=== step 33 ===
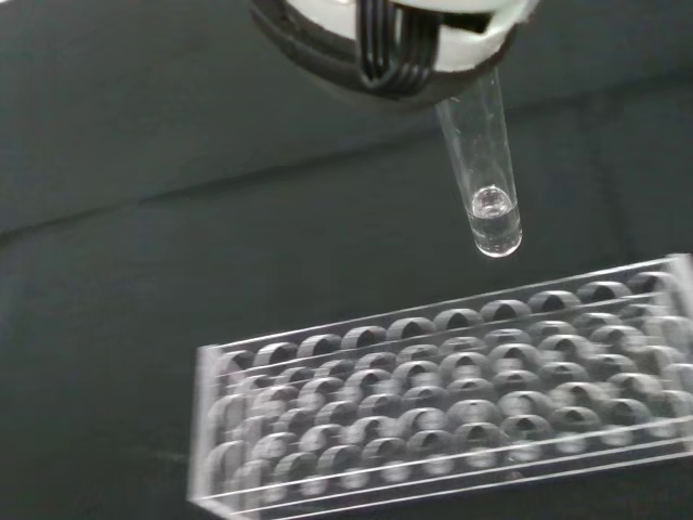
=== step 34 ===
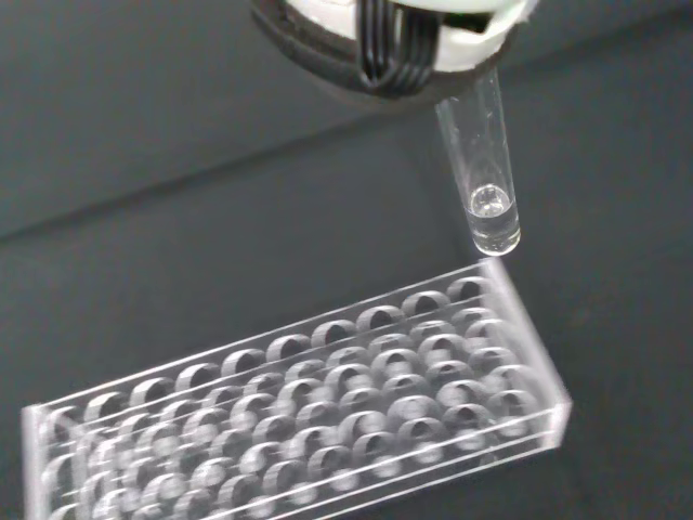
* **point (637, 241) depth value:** 40.4 cm.
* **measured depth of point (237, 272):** 44.6 cm.
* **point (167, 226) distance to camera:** 47.6 cm.
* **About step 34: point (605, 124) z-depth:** 45.3 cm.
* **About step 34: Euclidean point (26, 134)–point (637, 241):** 47.4 cm.
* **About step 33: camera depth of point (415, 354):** 40.6 cm.
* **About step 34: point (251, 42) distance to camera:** 56.0 cm.
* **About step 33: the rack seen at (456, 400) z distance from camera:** 38.6 cm.
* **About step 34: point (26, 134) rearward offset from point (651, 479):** 21.5 cm.
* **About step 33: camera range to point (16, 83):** 65.8 cm.
